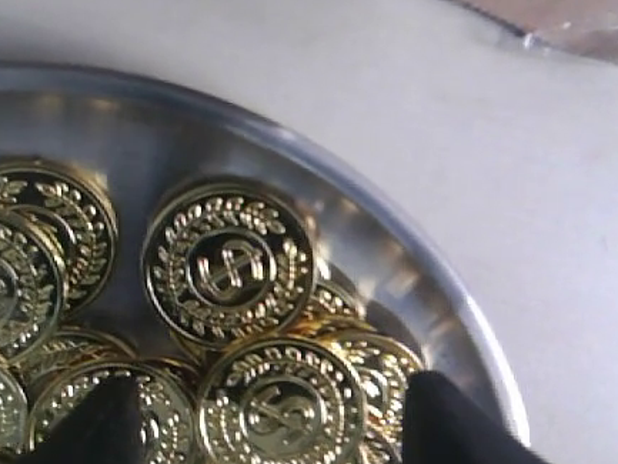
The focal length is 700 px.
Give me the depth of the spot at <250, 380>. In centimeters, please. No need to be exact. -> The camera is 14cm from the spot at <250, 380>.
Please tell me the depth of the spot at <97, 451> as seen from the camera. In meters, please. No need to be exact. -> It's about 0.09m away.
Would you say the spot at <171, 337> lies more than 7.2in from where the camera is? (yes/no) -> no
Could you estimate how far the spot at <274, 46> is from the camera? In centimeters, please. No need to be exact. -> It's 14cm away.
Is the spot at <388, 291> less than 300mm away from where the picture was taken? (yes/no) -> yes
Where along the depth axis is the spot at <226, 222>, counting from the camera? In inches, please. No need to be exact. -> Approximately 5in.
